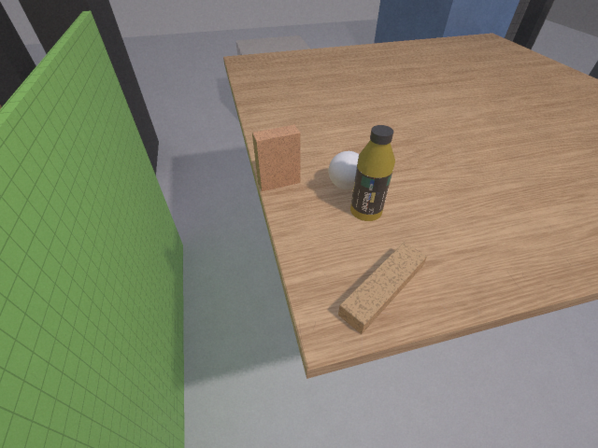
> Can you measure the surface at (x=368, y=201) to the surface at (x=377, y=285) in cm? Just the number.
14.1
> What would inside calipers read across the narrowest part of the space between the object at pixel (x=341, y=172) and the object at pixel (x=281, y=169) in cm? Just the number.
5.0
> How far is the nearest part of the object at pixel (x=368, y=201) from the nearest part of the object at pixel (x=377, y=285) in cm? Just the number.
7.3
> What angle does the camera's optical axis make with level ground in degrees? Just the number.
46
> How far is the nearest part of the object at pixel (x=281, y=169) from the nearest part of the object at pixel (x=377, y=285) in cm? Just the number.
22.2
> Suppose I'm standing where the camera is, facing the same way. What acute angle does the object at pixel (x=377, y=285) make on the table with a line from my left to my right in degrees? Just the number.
45
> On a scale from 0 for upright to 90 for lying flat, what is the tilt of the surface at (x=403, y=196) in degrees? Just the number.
90
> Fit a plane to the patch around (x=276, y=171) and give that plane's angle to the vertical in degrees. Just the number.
0
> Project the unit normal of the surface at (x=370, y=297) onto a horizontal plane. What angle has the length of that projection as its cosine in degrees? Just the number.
90
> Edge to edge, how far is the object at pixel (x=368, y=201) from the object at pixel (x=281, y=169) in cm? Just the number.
10.6
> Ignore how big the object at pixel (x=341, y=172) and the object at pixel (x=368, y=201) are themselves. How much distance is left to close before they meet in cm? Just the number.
1.2
